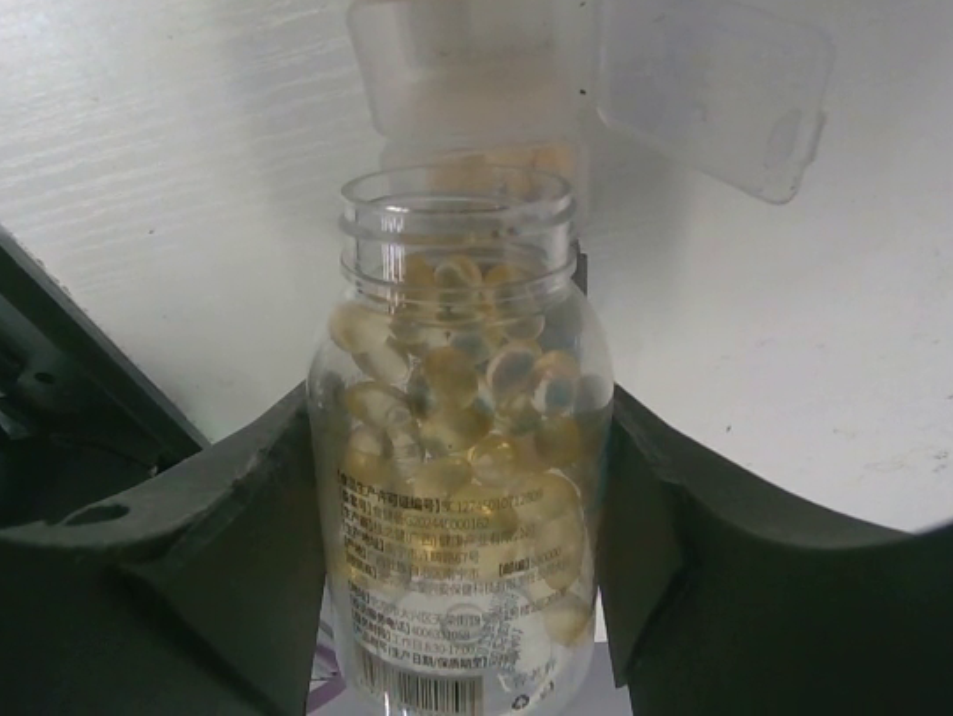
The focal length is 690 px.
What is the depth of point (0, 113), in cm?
15.0
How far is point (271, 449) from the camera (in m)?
0.095
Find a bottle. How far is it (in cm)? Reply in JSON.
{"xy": [461, 377], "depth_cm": 9.8}
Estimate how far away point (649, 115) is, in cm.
14.8
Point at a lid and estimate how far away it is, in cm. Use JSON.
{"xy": [711, 81], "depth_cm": 14.2}
